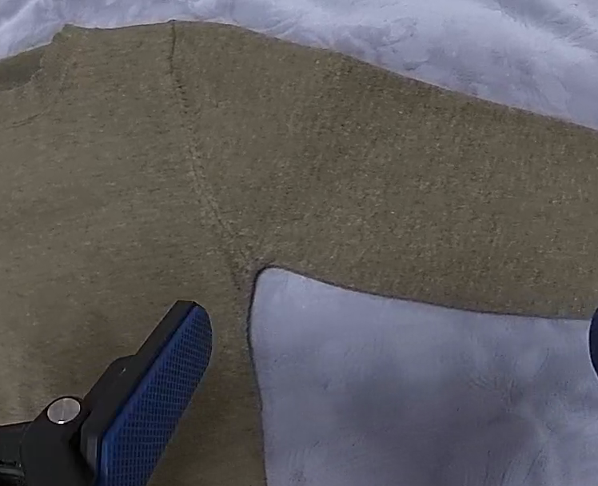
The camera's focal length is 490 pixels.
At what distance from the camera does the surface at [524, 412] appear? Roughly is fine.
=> It's roughly 0.26 metres from the lens.
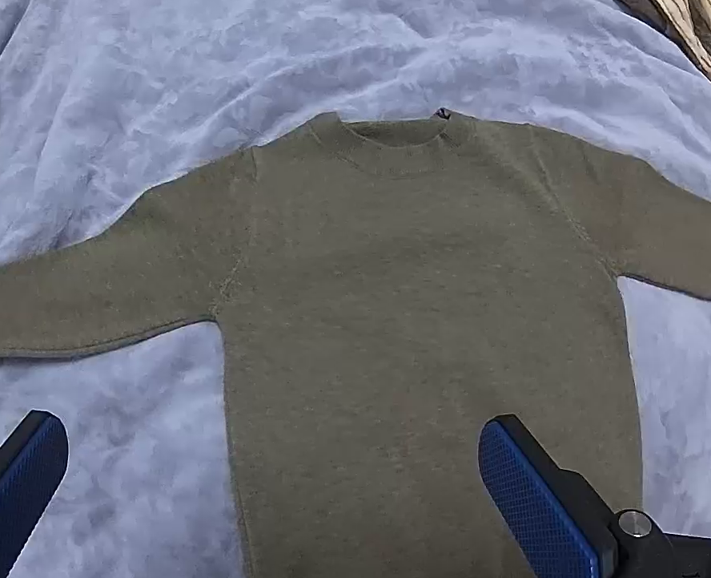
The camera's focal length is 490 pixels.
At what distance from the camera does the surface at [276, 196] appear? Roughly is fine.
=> It's roughly 0.48 metres from the lens.
